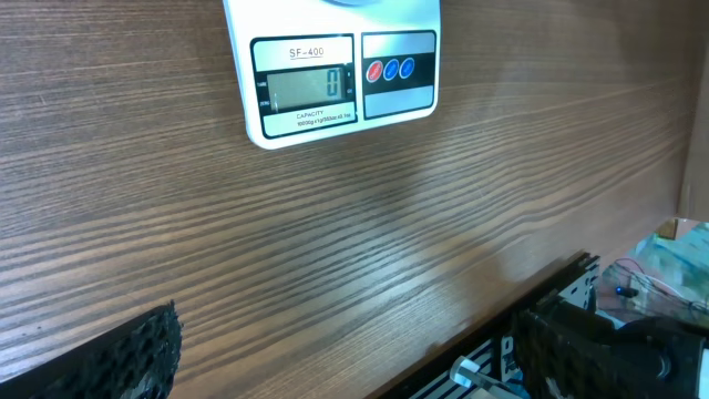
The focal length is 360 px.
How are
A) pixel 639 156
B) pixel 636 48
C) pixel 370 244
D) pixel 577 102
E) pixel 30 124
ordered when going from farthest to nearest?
pixel 639 156
pixel 636 48
pixel 577 102
pixel 370 244
pixel 30 124

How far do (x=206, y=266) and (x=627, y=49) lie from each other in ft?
1.878

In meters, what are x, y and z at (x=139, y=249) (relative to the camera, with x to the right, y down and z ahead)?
(-0.120, 0.027, 0.197)

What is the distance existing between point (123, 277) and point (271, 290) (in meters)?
0.089

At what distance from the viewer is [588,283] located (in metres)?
0.488

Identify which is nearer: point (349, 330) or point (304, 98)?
point (304, 98)

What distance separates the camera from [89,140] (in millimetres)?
175

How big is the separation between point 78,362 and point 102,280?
0.155 meters

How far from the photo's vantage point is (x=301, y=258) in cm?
25.6

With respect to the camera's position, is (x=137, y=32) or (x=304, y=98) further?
(x=304, y=98)

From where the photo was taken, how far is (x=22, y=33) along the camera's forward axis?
0.156 m

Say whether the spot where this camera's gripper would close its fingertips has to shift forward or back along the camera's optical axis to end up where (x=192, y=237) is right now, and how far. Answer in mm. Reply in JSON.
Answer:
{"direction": "forward", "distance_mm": 116}

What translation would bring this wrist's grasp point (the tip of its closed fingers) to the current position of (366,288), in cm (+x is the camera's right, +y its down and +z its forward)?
(0.9, 3.9, 20.0)

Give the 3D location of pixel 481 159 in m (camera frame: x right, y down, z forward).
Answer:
(0.121, -0.040, 0.346)

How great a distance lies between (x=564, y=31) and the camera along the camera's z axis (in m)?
0.384

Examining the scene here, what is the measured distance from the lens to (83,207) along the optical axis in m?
0.179

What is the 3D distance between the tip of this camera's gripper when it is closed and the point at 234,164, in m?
0.152

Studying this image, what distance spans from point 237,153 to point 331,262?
0.350 ft

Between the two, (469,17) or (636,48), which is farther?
(636,48)

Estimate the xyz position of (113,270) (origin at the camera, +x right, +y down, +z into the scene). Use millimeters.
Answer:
(-131, 38, 192)

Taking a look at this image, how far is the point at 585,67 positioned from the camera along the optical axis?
42.3 cm

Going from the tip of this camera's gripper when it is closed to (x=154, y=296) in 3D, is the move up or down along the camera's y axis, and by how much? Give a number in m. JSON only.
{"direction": "down", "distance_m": 0.022}

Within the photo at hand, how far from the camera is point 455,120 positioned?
317 mm

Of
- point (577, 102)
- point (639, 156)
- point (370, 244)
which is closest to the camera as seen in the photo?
point (370, 244)

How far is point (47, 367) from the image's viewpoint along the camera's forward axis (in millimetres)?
61

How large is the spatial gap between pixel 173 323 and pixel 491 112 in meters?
0.326

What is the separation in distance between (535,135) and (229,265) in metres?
0.340
